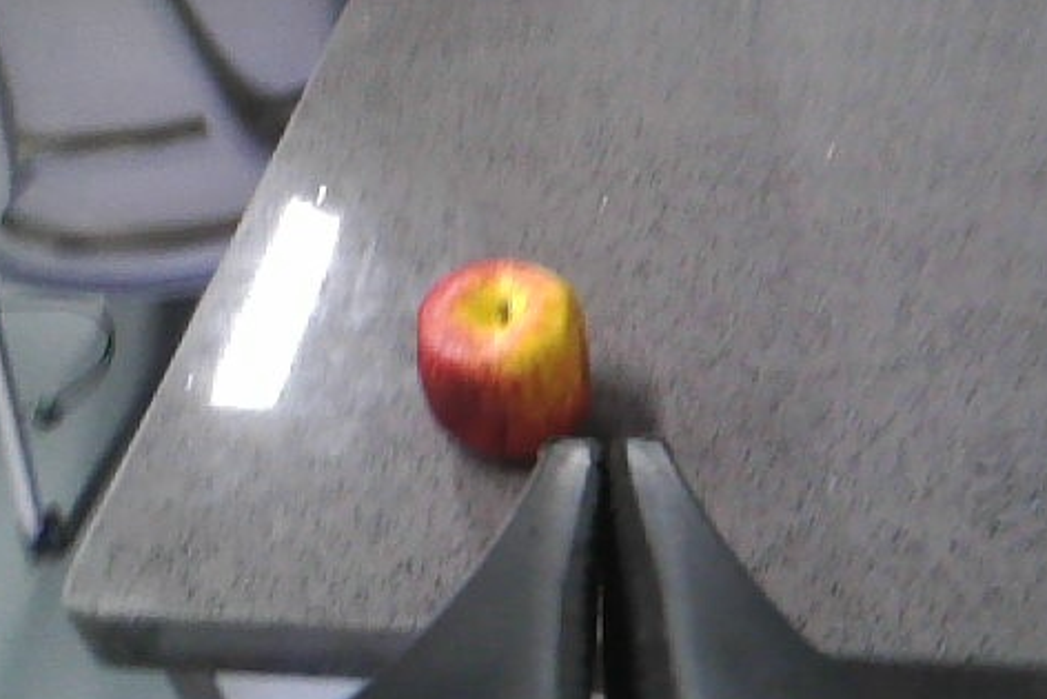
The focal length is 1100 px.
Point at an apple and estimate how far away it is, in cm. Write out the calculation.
Pixel: (502, 358)
Opposite edges: (504, 260), (504, 460)
Span in pixels = 460 - 260 = 200 px
Actual span ≈ 7.9 cm
Distance = focal length × actual span / span in pixels = 1100 × 7.9 / 200 = 43.5 cm
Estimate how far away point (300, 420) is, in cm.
45.5
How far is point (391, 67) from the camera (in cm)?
69.0
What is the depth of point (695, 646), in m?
0.080
